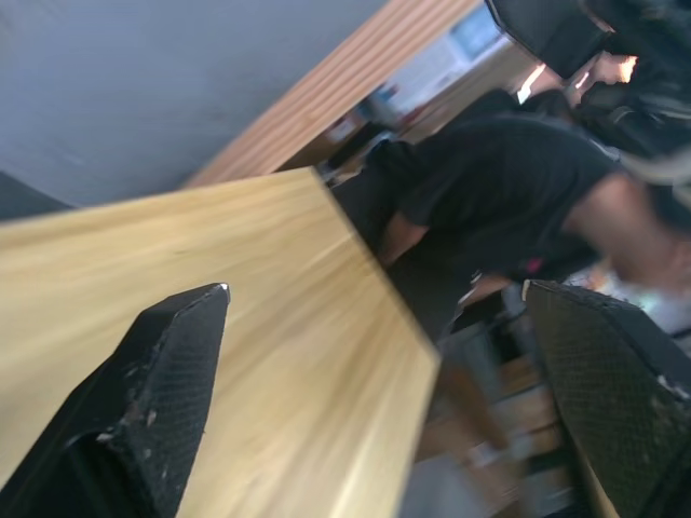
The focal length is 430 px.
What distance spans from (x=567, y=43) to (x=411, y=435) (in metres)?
0.308

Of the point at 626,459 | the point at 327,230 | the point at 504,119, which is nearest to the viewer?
the point at 626,459

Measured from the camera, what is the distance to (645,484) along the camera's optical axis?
0.208ft

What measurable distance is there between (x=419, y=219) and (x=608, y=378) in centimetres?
87.7

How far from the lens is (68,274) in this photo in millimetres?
195

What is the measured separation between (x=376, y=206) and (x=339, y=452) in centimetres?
75.0

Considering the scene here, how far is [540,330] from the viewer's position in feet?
0.329

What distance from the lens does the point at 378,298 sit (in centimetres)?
46.8

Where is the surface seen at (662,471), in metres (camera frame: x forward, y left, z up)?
(0.060, -0.047, -0.031)

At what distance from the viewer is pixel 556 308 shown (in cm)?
9.1

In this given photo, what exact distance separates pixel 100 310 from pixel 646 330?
0.210 metres

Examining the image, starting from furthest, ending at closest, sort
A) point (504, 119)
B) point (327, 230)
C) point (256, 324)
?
point (504, 119) → point (327, 230) → point (256, 324)

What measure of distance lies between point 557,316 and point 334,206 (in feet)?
1.457

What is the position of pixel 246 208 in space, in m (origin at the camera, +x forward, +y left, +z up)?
(0.333, 0.074, 0.036)

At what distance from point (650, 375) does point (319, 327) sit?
10.94 inches

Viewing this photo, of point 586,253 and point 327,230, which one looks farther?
point 586,253

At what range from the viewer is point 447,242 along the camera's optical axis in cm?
92.7

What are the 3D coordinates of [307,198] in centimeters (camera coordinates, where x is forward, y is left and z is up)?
(44.1, 3.6, 5.9)

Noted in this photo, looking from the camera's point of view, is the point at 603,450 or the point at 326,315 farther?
the point at 326,315

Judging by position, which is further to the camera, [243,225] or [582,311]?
[243,225]

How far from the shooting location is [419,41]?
345mm

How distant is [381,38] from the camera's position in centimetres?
34.2

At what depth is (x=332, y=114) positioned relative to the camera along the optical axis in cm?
38.7
